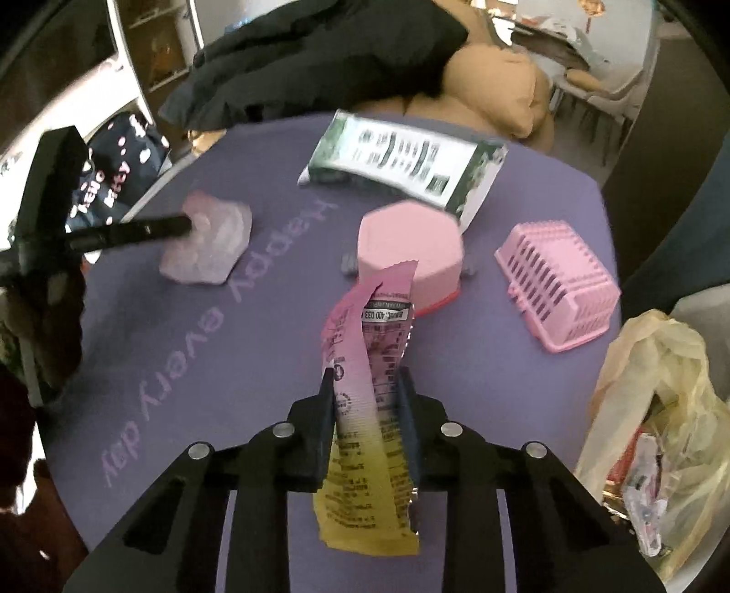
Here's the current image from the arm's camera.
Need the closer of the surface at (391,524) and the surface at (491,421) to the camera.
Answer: surface at (391,524)
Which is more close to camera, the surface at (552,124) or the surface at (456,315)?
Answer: surface at (456,315)
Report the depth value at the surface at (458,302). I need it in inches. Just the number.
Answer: 6.5
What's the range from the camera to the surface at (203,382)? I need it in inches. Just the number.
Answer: 5.9
